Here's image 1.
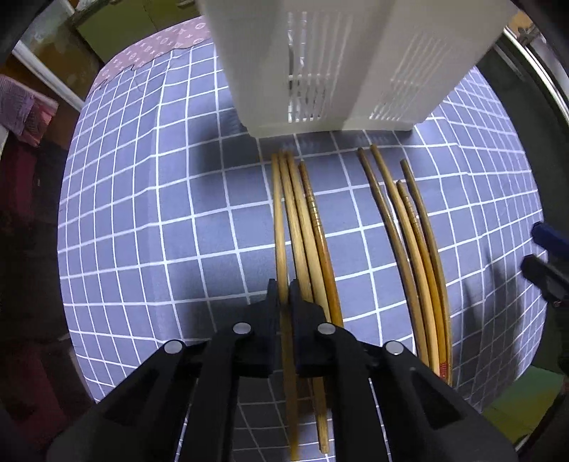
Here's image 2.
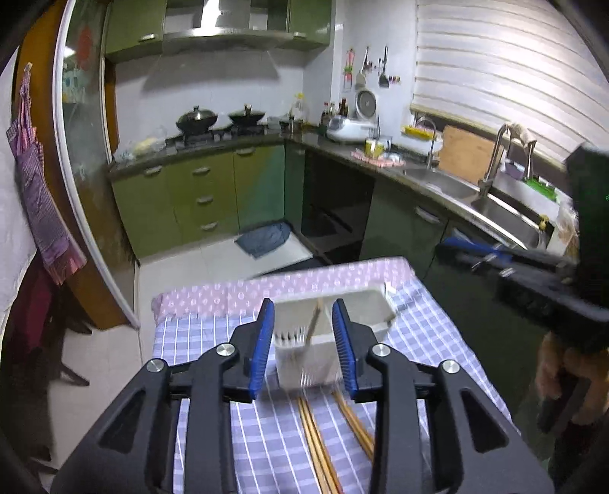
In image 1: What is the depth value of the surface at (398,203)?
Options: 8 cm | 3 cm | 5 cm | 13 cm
13 cm
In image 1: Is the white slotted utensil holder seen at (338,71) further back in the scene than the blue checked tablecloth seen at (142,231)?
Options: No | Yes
No
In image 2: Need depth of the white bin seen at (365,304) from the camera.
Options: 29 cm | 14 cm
29 cm
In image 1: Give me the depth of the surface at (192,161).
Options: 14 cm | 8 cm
14 cm
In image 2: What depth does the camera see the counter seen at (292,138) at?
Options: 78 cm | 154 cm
154 cm
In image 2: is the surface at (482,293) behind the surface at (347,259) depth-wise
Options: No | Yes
No
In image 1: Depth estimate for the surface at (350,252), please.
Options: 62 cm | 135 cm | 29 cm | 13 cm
13 cm
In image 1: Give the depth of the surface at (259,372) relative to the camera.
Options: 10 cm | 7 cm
7 cm
